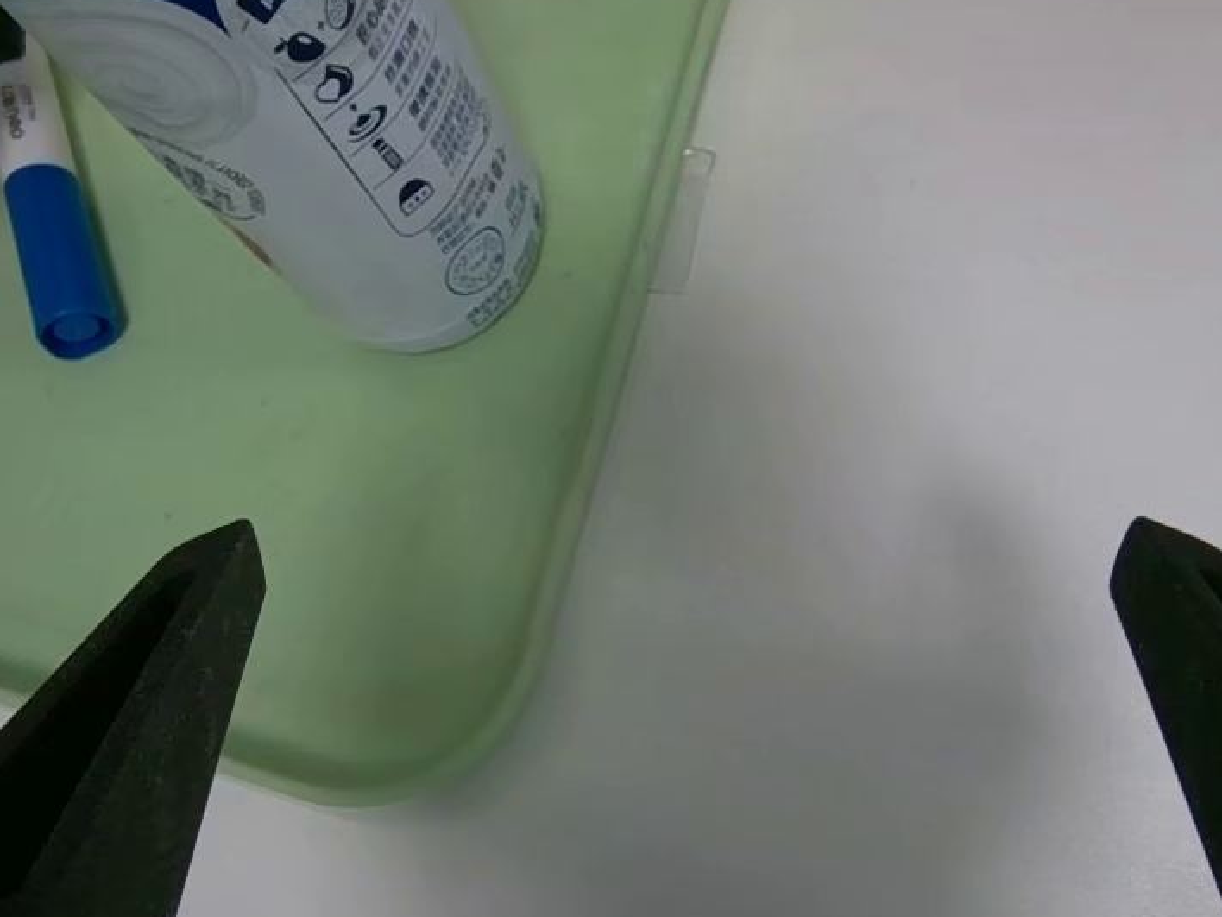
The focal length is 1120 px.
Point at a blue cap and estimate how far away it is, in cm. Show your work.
Pixel: (52, 228)
Opposite edges: (28, 166), (89, 355)
Span in the image = √((89 − 28)² + (355 − 166)²) = 199 px
Actual span ≈ 4.1 cm
Depth = focal length × actual span / span in the image = 1120 × 4.1 / 199 = 23.1 cm
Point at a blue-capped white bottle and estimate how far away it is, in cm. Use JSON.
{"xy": [297, 85], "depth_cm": 14.1}
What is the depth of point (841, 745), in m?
0.19
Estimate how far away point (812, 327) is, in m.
0.20
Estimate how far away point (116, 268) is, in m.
0.24
